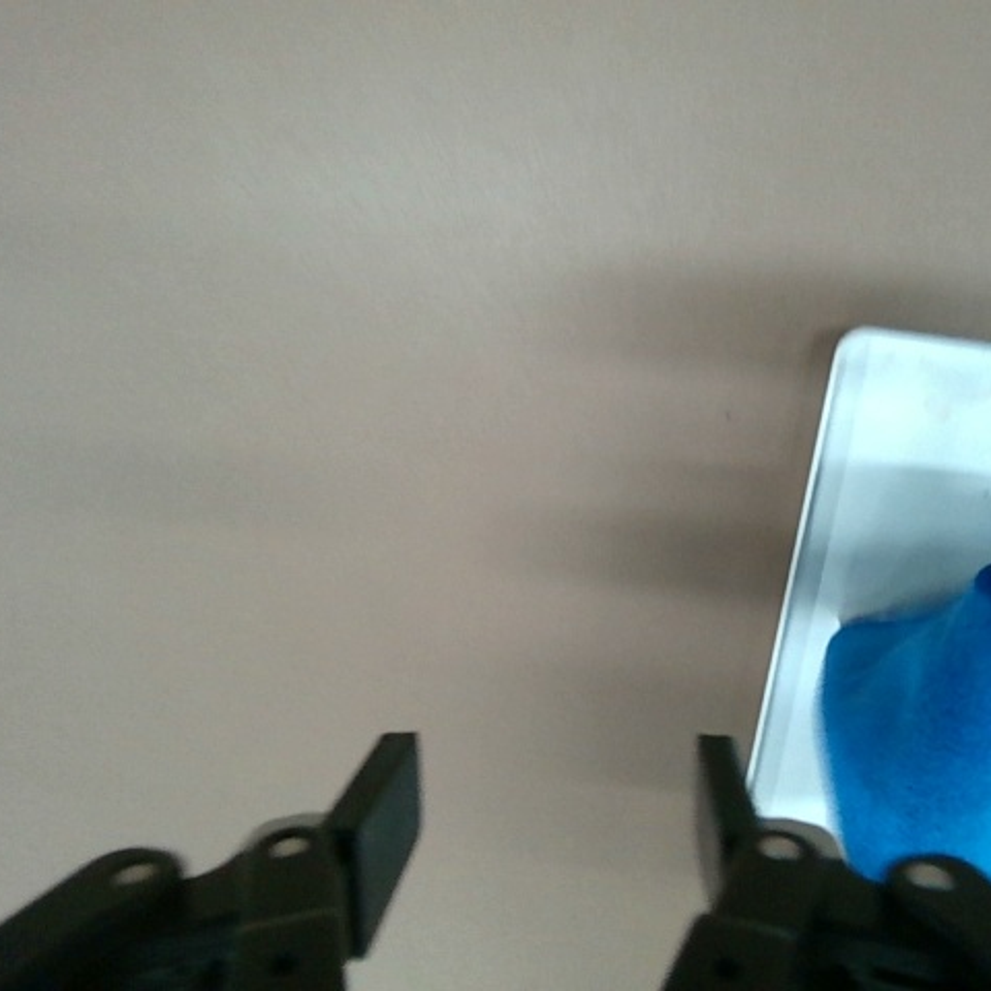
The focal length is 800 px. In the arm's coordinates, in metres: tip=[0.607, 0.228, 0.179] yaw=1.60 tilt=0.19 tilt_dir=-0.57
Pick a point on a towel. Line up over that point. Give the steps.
Towel: at (981, 717)
Where the gripper would land: (627, 543)
Offset right in the image: about 0.106 m
Offset up in the image: about -0.010 m
Image right, in the arm's axes = (cos(yaw), sin(yaw)) = (cos(1.60), sin(1.60)) = (-0.029, 1.000)
Image up, in the arm's axes = (-sin(yaw), cos(yaw)) = (-1.000, -0.029)
Move = offset right * image right + offset up * image up = 0.106 * (-0.029, 1.000) + (-0.010) * (-1.000, -0.029) = (0.007, 0.106) m
Goal = tip + move = (0.607, 0.228) + (0.007, 0.106) = (0.614, 0.334) m
Distance to move = sqrt(0.007^2 + 0.106^2) = 0.106 m
Lined up to begin with (within 0.02 m)? 0.106 >= 0.02, so no
